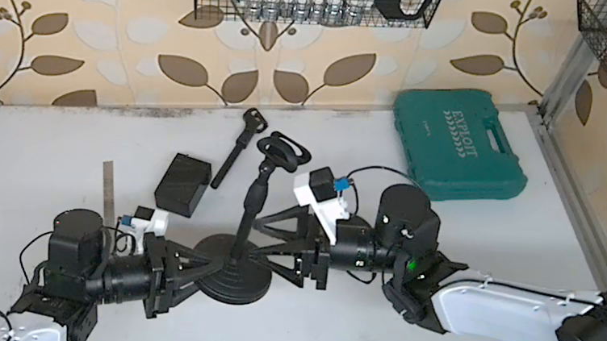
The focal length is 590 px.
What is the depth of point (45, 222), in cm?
68.0
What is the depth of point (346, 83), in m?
1.223
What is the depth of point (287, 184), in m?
0.712
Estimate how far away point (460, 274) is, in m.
0.670
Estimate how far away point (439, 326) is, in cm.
67.0
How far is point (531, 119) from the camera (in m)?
1.226
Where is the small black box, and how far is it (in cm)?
(180, 192), 104.8 cm
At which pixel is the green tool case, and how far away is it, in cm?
(456, 139), 110.7 cm
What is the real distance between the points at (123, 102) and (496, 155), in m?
0.747
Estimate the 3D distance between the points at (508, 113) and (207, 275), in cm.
79.2
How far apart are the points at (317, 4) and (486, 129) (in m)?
0.475
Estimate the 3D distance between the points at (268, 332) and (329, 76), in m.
0.543
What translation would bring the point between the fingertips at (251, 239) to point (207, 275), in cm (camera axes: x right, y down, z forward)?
-5.6, 4.4, -1.5
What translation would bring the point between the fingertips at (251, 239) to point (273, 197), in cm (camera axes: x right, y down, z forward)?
2.4, -5.9, -6.3
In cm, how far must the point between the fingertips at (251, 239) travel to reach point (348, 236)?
12.6
